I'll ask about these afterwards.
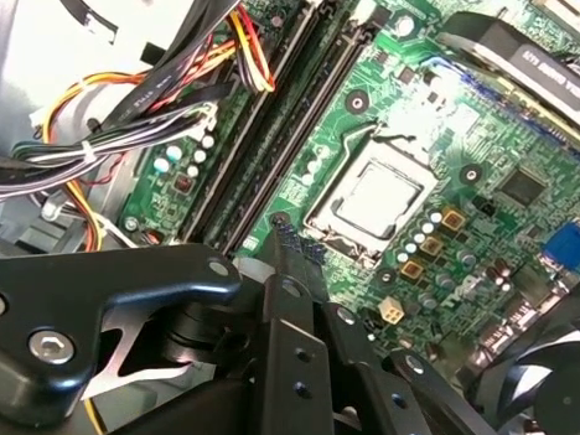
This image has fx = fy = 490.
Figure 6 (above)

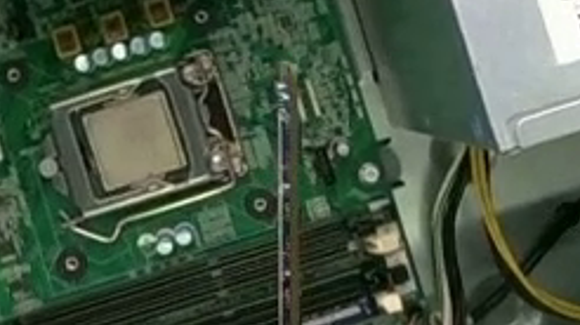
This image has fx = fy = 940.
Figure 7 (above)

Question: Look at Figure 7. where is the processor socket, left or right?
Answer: Left

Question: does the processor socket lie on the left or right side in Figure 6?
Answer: Right

